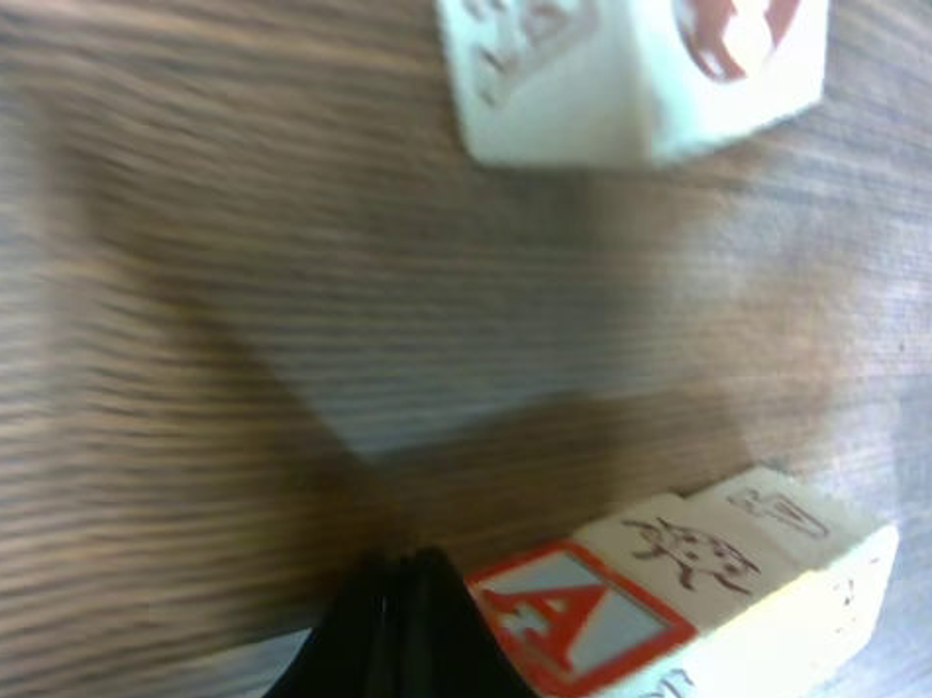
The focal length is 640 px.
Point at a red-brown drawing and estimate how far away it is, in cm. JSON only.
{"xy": [774, 506], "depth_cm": 13.1}
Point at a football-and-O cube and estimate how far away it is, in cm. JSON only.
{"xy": [599, 81], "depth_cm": 6.1}
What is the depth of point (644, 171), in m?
0.104
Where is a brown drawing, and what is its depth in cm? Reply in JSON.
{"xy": [734, 30], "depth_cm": 6.1}
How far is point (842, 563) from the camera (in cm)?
11.8
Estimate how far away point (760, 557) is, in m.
0.114
